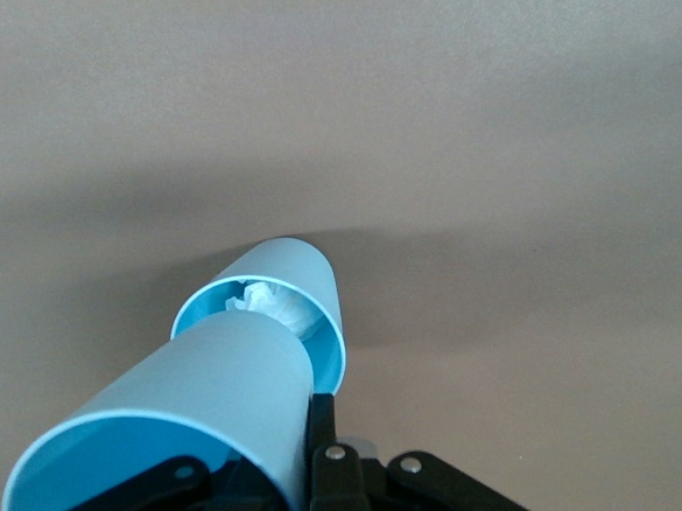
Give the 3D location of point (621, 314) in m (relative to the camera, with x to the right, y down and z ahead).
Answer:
(0.164, 0.034, 0.262)

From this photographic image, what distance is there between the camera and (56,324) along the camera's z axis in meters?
0.283

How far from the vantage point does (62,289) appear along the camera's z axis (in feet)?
0.900

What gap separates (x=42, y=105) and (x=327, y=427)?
227 millimetres

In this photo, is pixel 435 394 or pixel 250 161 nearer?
pixel 250 161

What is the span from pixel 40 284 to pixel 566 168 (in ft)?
1.021

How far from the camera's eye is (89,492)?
132mm

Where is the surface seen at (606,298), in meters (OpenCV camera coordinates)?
(0.153, 0.025, 0.259)

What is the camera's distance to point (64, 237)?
0.860 ft

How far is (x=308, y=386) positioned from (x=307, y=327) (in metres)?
0.059

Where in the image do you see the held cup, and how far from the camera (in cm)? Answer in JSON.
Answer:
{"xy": [187, 417], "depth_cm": 10.3}

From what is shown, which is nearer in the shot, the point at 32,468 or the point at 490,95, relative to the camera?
the point at 32,468

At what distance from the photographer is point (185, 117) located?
0.234 m

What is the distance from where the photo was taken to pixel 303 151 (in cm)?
23.8

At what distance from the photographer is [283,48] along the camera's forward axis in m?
0.220

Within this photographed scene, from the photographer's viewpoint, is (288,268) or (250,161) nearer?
(288,268)

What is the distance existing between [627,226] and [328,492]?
227 mm

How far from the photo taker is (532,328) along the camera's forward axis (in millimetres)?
269
